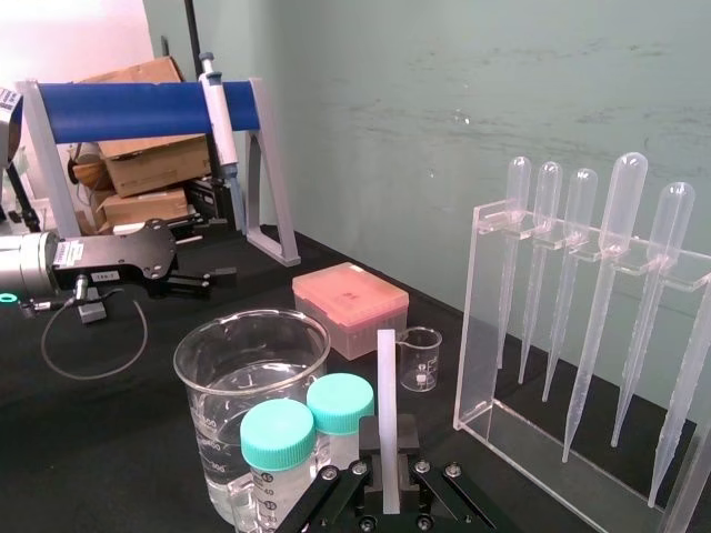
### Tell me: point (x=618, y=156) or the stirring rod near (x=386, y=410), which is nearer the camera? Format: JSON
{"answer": "stirring rod near (x=386, y=410)"}

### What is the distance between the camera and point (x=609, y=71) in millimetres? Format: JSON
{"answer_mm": 585}

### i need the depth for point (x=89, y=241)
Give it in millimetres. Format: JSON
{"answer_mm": 392}

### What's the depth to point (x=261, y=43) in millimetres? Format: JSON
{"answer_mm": 1341}

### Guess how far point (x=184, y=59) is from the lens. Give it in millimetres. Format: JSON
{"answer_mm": 1938}

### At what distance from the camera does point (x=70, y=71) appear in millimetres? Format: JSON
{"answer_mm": 2084}

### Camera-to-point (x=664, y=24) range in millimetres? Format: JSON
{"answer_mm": 523}

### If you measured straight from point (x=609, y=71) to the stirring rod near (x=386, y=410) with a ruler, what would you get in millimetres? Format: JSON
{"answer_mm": 627}

